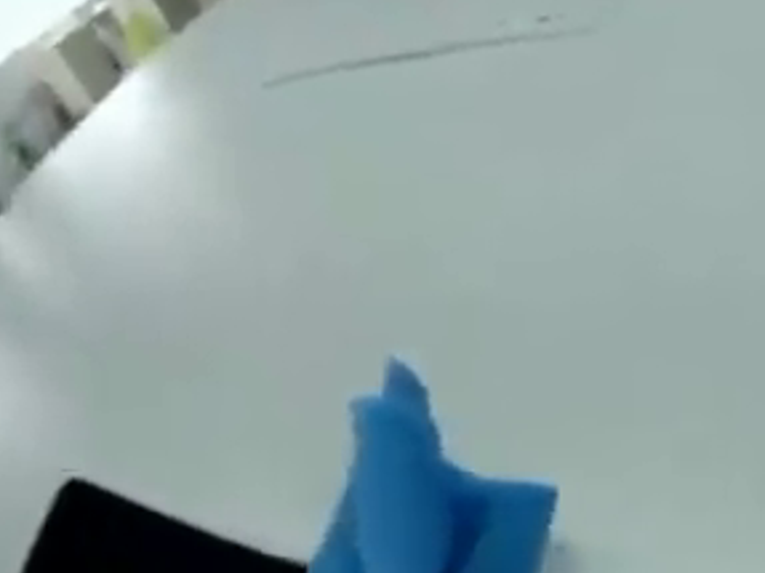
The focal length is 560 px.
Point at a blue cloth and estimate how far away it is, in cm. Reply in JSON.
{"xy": [427, 531], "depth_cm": 11.0}
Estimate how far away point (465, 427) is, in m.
0.202
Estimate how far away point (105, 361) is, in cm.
31.8
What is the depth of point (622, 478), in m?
0.168
